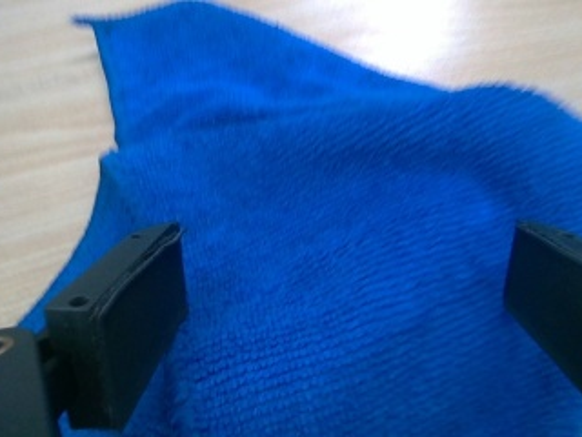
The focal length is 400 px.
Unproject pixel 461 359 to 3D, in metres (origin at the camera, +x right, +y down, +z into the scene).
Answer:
(0.041, 0.034, 0.095)

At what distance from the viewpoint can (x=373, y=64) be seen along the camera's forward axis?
0.173 m

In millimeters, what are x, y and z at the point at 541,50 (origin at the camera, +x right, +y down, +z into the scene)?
(112, -75, 172)

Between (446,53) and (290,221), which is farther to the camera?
(446,53)

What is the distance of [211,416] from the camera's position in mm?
90

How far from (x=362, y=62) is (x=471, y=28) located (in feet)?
0.192

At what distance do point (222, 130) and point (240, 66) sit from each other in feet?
0.139

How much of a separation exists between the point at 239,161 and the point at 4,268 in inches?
3.40

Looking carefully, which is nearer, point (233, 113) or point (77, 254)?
point (77, 254)

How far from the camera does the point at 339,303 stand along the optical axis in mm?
101

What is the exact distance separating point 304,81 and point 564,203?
105 millimetres

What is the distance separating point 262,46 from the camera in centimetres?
17.3

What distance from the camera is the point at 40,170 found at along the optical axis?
0.154 m

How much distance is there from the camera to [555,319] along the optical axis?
0.256 feet

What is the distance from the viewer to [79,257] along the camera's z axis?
0.128m

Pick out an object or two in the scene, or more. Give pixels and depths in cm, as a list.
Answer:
- cloth [371, 226]: 11.8 cm

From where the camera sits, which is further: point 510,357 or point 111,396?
point 510,357

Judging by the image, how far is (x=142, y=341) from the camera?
0.075 metres
